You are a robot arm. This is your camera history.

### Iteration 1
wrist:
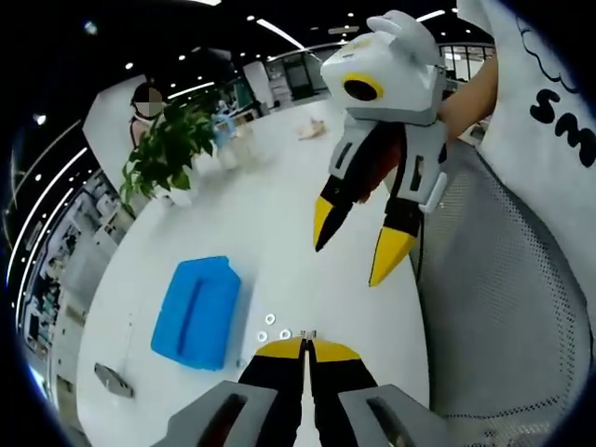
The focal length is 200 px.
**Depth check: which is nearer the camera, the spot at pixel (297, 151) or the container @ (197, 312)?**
container @ (197, 312)

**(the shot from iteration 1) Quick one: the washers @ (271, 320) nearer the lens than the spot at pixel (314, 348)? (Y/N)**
N

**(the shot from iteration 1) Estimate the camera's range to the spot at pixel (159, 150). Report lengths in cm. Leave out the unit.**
37.9


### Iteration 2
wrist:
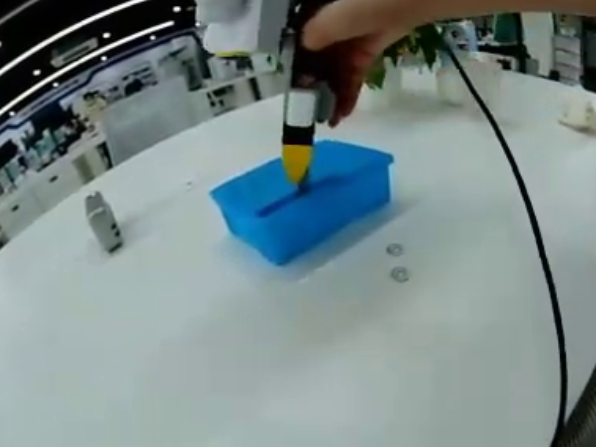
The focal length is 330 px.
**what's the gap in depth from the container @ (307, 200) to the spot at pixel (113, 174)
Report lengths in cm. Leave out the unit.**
58.0

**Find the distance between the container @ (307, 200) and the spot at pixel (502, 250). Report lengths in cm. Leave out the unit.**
18.2

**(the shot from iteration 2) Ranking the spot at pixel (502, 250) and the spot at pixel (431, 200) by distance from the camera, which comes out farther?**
spot at pixel (431, 200)

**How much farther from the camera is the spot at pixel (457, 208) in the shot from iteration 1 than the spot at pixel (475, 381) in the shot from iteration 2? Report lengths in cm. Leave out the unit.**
2.8

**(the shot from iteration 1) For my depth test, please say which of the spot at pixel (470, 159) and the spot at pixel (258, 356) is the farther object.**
spot at pixel (470, 159)

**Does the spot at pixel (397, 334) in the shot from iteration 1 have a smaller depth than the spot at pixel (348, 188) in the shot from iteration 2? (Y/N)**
Y

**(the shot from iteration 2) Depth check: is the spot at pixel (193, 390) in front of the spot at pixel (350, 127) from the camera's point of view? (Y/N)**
Y

